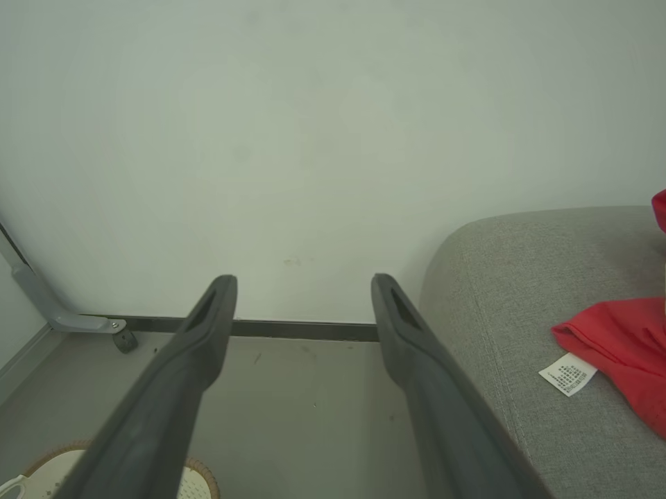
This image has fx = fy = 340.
Given point (137, 78) and the seat located at (538, 276), the farther one from the lens is point (137, 78).
Comparing point (542, 156) with point (378, 400), the nearer to the camera is point (542, 156).
When point (169, 51) and point (375, 248) are compared by distance to the camera, the closer is point (169, 51).
A string stretched from point (542, 156) to the seat located at (538, 276) would measure 0.218 m.
Point (504, 17) is at a depth of 0.383 m.
Looking through the camera, point (62, 335) is about 0.807 m away.
